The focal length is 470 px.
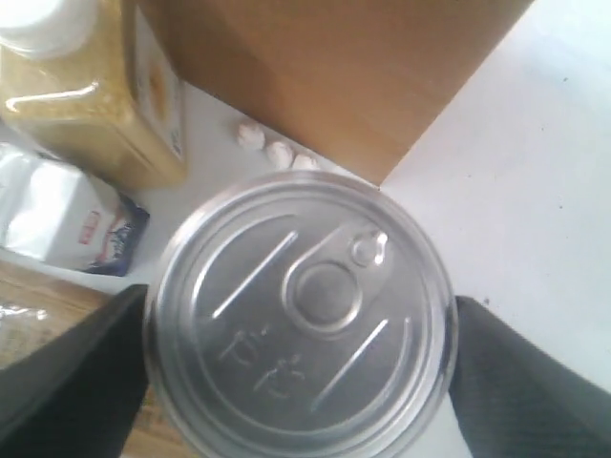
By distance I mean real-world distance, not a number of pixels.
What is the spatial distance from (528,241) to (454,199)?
5.6cm

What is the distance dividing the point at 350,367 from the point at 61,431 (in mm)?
63

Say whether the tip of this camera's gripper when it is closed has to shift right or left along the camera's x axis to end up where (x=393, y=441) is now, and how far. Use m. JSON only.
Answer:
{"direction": "right", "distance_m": 0.022}

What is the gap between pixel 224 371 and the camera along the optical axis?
0.112 m

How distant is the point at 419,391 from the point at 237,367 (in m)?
0.044

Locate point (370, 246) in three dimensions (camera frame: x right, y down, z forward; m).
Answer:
(0.017, 0.009, 0.118)

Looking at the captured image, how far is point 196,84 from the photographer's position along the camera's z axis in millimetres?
332

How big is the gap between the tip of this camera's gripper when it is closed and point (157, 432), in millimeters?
194

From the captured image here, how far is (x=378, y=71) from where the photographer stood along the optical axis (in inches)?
7.58

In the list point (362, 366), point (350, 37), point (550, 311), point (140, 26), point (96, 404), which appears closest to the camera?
point (96, 404)

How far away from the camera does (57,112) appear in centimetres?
19.6

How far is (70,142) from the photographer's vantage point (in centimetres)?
22.0

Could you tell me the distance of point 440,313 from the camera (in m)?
0.115

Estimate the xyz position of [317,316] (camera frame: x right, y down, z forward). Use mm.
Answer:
(3, 26, 115)

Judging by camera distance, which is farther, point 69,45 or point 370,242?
point 69,45

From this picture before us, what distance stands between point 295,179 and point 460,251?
23.2 cm

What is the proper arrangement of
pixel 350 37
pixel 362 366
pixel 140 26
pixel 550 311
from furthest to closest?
1. pixel 550 311
2. pixel 140 26
3. pixel 350 37
4. pixel 362 366

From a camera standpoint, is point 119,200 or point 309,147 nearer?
point 119,200

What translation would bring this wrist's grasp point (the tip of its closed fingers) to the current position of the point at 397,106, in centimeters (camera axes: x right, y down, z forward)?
(4.2, -7.8, 9.0)

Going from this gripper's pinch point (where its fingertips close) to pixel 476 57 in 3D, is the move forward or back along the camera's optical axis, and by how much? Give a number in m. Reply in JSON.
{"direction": "forward", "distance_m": 0.036}

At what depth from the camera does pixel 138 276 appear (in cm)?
31.2

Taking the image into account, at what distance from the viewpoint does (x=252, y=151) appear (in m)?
0.330

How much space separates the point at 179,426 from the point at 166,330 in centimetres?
2.1

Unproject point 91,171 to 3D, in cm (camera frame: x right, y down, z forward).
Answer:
(-11.8, -2.1, 26.3)

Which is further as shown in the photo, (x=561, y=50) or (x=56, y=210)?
(x=561, y=50)

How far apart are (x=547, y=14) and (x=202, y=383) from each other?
0.371 m

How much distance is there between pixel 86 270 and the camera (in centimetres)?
26.2
